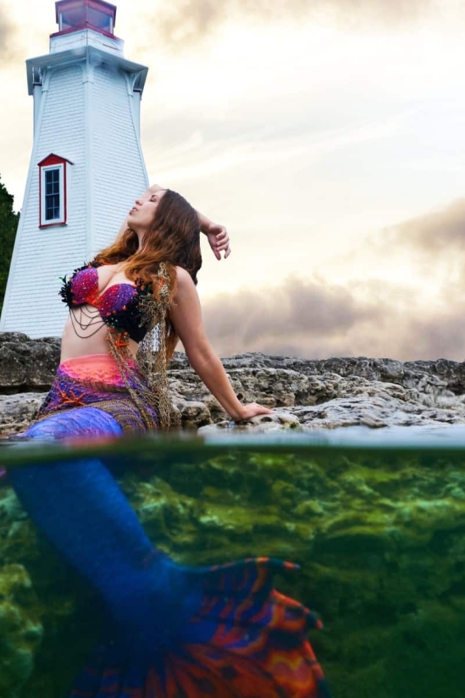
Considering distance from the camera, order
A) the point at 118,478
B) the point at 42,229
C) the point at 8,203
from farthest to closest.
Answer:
1. the point at 8,203
2. the point at 42,229
3. the point at 118,478

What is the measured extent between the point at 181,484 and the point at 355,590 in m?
0.88

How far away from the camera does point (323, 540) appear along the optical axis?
12.1 feet

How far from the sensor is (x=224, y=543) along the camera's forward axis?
3.61 metres

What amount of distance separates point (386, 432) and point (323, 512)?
0.99m

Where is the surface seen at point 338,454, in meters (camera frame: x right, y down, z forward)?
(0.48, 0.48, 3.92)

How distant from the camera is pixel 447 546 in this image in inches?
152

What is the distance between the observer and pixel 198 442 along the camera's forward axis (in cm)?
390

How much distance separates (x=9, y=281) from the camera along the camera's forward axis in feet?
71.3

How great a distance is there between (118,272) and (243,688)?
239 centimetres

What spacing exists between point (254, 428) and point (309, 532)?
3.68 feet

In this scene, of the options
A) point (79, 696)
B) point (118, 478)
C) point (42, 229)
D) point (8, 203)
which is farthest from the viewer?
point (8, 203)

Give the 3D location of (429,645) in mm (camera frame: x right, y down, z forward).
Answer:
(825, 1244, 3597)

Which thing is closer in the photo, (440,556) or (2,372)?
(440,556)

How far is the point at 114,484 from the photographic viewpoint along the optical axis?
3647 mm

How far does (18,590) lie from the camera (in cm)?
332

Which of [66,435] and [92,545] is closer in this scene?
[92,545]

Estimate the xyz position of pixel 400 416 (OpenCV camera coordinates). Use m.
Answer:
(1.11, 0.45, 5.73)

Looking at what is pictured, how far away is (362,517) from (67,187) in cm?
1899

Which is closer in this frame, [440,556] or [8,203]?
[440,556]

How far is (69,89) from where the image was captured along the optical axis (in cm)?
2252

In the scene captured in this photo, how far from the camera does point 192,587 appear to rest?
325cm

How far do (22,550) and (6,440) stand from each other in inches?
35.5
